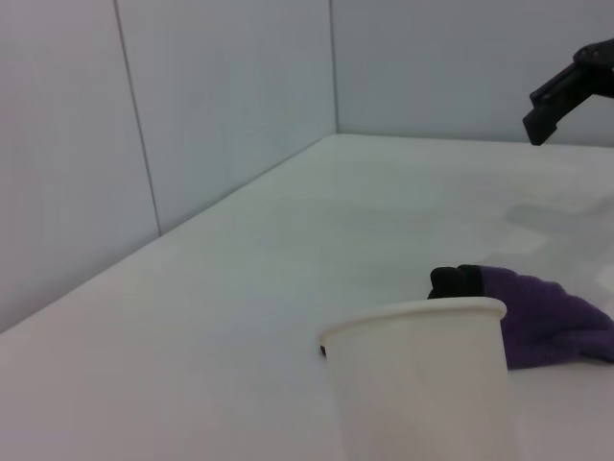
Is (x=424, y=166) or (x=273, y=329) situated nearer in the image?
(x=273, y=329)

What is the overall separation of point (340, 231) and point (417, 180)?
16.0cm

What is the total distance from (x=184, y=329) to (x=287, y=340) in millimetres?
74

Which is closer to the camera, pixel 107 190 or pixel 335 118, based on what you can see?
pixel 107 190

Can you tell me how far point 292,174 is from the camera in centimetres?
70.2

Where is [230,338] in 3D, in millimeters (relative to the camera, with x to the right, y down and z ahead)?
(-47, 71, 393)

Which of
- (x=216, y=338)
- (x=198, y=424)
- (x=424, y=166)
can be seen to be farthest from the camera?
(x=424, y=166)

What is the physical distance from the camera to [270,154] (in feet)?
2.347

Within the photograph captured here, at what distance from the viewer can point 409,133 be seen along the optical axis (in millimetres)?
822

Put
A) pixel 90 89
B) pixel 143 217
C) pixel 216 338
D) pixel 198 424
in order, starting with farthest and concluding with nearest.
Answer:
pixel 143 217 > pixel 90 89 > pixel 216 338 > pixel 198 424

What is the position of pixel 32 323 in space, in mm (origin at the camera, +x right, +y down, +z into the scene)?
(-194, 65, 427)

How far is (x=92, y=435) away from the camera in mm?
317

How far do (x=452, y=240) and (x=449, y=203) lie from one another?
0.089 m

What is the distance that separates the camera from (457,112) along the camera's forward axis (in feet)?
2.565

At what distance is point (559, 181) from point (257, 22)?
0.368 m

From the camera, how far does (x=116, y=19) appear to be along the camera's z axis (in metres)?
0.479

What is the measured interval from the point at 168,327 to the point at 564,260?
1.011ft

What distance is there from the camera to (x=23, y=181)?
42.7cm

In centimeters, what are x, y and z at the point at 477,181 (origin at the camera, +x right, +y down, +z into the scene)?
(19.3, -5.7, 64.1)

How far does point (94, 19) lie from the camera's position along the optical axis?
46.0 centimetres

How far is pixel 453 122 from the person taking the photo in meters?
0.789

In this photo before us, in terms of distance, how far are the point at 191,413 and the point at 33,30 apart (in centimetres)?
28.9
